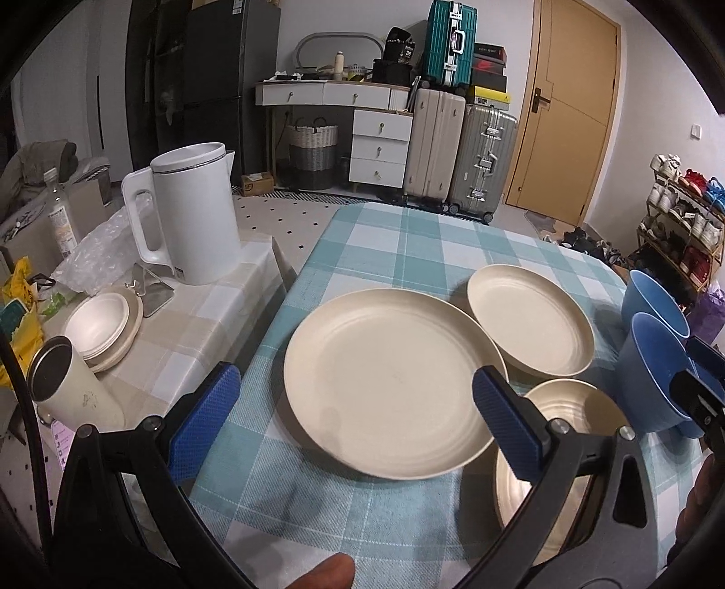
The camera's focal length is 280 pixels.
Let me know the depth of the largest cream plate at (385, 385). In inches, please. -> 10.5 in
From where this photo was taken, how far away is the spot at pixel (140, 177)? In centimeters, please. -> 35.5 cm
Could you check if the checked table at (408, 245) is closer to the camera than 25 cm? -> nope
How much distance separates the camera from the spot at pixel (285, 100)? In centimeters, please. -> 160.9 cm
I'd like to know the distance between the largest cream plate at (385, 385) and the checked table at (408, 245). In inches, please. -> 11.6 in
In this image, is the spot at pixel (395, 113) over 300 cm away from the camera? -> nope
